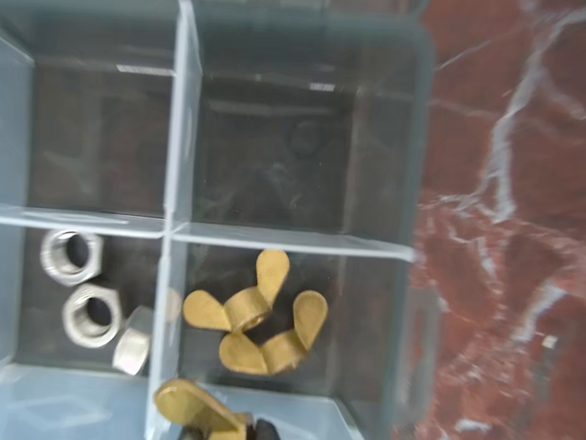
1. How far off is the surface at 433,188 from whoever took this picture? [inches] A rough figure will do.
7in
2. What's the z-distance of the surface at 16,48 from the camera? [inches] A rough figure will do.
5in
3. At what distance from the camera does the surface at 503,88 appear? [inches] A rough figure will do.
7in
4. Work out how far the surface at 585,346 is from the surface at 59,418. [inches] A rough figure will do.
9in
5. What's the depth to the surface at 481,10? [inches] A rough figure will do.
7in
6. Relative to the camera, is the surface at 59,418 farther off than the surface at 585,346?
nope
